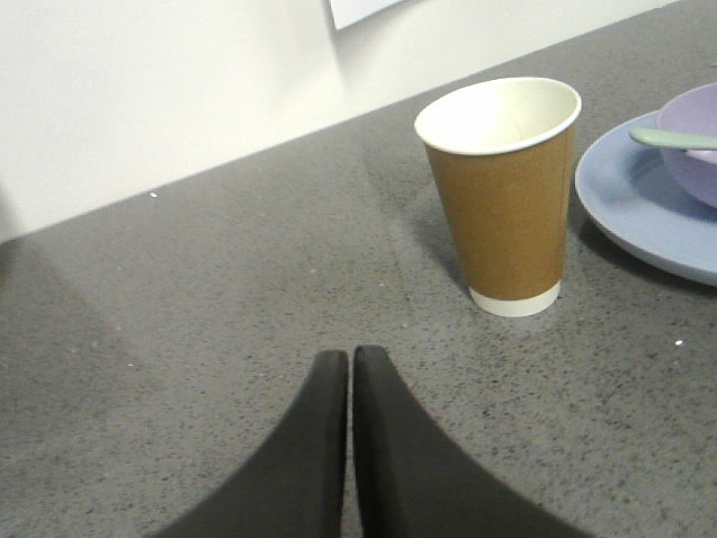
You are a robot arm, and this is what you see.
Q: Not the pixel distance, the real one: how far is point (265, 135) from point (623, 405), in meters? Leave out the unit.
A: 0.512
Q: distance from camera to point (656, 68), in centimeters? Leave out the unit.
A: 56.4
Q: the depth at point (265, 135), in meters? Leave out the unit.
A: 0.673
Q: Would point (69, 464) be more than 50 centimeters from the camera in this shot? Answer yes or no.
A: No.
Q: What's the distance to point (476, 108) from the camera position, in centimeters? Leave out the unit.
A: 34.5
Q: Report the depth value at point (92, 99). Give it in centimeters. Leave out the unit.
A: 59.4
